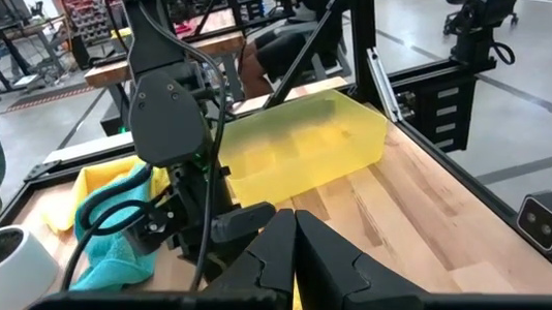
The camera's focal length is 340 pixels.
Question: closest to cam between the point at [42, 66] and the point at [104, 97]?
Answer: the point at [104, 97]

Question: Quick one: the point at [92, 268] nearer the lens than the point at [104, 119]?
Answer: yes

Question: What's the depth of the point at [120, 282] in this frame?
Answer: 39.5 centimetres

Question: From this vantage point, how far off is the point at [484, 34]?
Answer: 69.6 centimetres

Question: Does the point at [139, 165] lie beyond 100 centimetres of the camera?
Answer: no

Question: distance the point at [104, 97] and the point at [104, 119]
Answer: 252.2 centimetres

